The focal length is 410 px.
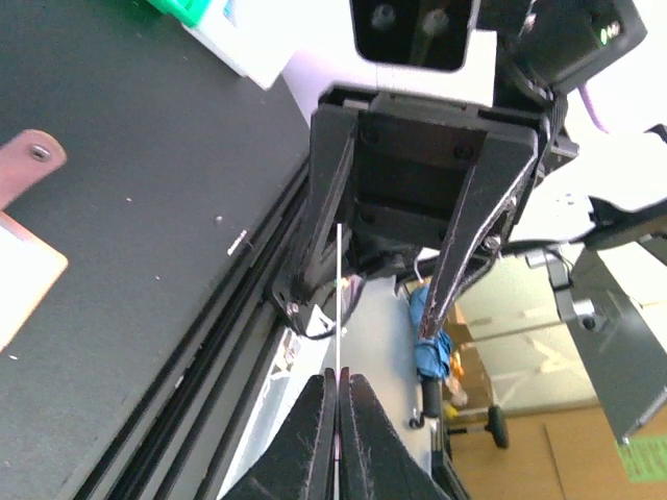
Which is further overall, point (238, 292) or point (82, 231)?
point (238, 292)

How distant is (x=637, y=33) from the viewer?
192 millimetres

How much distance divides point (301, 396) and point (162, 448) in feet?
0.76

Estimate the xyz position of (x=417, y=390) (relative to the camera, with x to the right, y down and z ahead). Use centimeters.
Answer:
(15.5, 25.7, 76.9)

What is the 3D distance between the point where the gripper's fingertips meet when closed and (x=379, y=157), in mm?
122

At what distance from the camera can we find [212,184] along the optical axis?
1.279ft

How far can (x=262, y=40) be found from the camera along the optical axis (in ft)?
1.62

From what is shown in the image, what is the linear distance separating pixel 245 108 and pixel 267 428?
0.36 metres

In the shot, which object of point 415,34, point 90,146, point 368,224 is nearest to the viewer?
point 415,34

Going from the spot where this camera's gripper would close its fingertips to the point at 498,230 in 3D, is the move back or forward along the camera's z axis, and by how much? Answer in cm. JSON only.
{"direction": "forward", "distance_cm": 7.8}

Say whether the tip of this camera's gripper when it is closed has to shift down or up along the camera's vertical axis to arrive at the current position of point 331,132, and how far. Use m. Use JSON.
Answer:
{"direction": "up", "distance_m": 0.082}

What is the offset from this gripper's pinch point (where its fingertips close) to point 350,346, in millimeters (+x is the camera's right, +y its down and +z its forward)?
(21, 94, 464)

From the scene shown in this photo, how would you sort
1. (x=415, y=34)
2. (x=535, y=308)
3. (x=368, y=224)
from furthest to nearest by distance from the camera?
1. (x=535, y=308)
2. (x=368, y=224)
3. (x=415, y=34)

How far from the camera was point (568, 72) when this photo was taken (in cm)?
20.9

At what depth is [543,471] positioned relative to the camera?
344.9 centimetres

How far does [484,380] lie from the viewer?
3.78 metres

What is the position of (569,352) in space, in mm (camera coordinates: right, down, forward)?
(2159, 911, 3731)

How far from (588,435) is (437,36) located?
4.42 meters

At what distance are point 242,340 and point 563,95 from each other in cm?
30.5

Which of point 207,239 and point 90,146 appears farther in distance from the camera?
point 207,239

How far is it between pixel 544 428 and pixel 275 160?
4.22 metres

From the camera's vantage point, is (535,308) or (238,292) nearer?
(238,292)

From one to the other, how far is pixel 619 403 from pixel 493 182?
0.89 metres

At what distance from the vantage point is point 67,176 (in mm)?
257

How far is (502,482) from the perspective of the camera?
3.48 metres

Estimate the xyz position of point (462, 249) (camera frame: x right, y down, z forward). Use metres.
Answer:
(0.042, -0.001, 0.136)

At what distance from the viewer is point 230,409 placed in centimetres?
32.5
